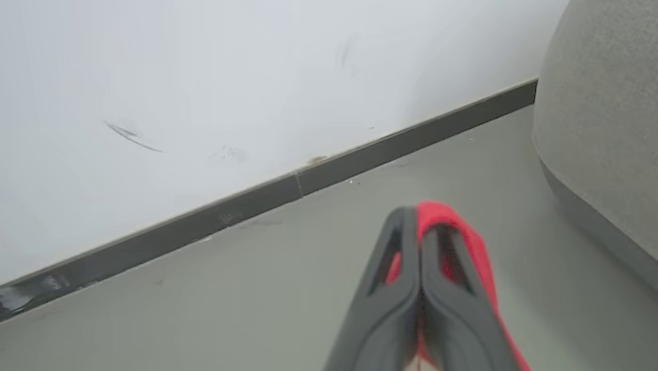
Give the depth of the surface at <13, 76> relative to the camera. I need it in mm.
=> 534 mm
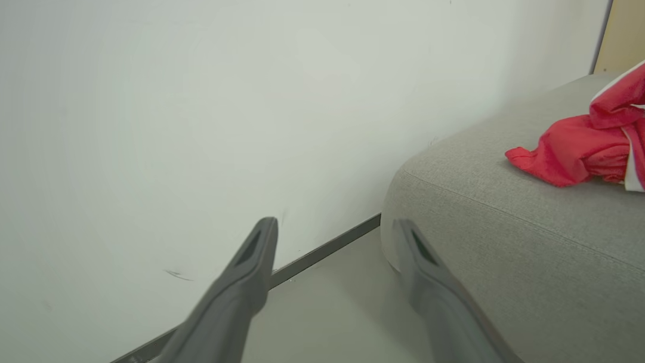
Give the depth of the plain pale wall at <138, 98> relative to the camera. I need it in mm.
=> 518 mm
